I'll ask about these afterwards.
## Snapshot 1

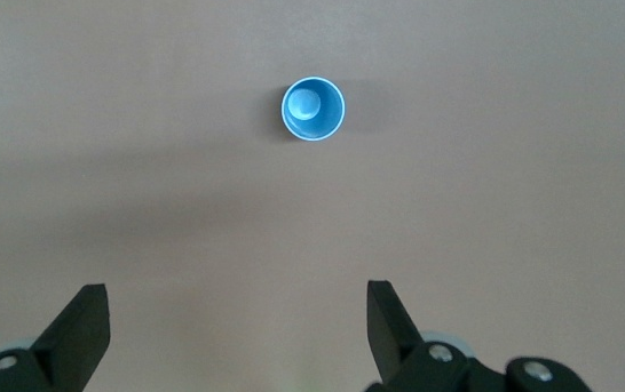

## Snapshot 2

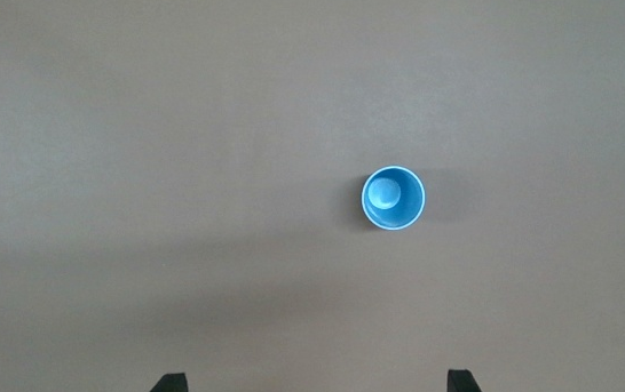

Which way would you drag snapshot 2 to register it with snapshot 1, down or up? up
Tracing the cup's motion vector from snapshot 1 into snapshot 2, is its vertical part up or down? down
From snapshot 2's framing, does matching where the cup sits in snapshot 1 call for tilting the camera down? yes
